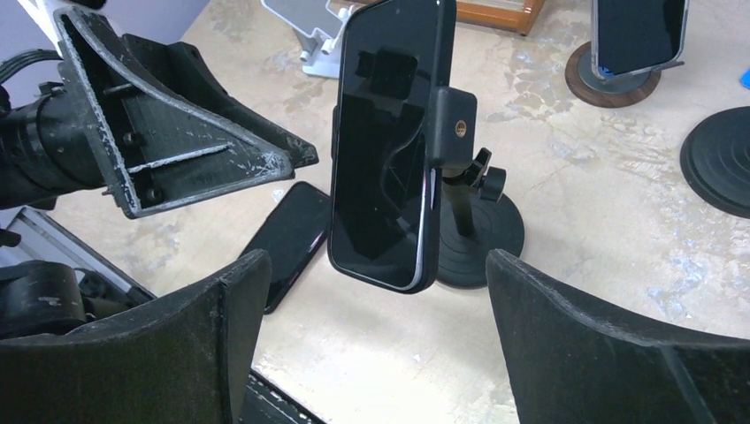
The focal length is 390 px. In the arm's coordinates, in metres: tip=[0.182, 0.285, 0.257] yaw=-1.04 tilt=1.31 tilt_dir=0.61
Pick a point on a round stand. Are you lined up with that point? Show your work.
Round stand: at (715, 155)
Where the gripper would land, going straight down: (402, 284)
Error right in the picture ~ 0.257 m
Error up in the picture ~ 0.148 m
Picture right, in the arm's axes = (cos(yaw), sin(yaw)) = (cos(-1.04), sin(-1.04)) = (0.506, -0.862)
Picture up, in the arm's axes = (-sin(yaw), cos(yaw)) = (0.862, 0.506)
Move = error right * picture right + error up * picture up = 0.257 * (0.506, -0.862) + 0.148 * (0.862, 0.506) = (0.258, -0.147) m
Target = tip + move = (0.182, 0.285) + (0.258, -0.147) = (0.440, 0.138) m
Length of the move = sqrt(0.258**2 + (-0.147)**2) = 0.297 m
Lined up (within 0.02 m)? 0.297 >= 0.02, so no
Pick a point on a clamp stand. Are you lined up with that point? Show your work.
Clamp stand: at (480, 215)
Where the gripper would land, going straight down: (402, 284)
Error right in the picture ~ 0.042 m
Error up in the picture ~ 0.111 m
Picture right, in the arm's axes = (cos(yaw), sin(yaw)) = (cos(-1.04), sin(-1.04)) = (0.506, -0.862)
Picture up, in the arm's axes = (-sin(yaw), cos(yaw)) = (0.862, 0.506)
Move = error right * picture right + error up * picture up = 0.042 * (0.506, -0.862) + 0.111 * (0.862, 0.506) = (0.117, 0.020) m
Target = tip + move = (0.182, 0.285) + (0.117, 0.020) = (0.299, 0.305) m
Length of the move = sqrt(0.117**2 + 0.020**2) = 0.119 m
Lined up (within 0.02 m)? 0.119 >= 0.02, so no
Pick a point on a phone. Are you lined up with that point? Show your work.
Phone: at (290, 236)
Where the gripper would land, going straight down: (402, 284)
Error right in the picture ~ -0.169 m
Error up in the picture ~ 0.110 m
Picture right, in the arm's axes = (cos(yaw), sin(yaw)) = (cos(-1.04), sin(-1.04)) = (0.506, -0.862)
Picture up, in the arm's axes = (-sin(yaw), cos(yaw)) = (0.862, 0.506)
Move = error right * picture right + error up * picture up = -0.169 * (0.506, -0.862) + 0.110 * (0.862, 0.506) = (0.009, 0.201) m
Target = tip + move = (0.182, 0.285) + (0.009, 0.201) = (0.191, 0.486) m
Length of the move = sqrt(0.009**2 + 0.201**2) = 0.201 m
Lined up (within 0.02 m)? 0.201 >= 0.02, so no
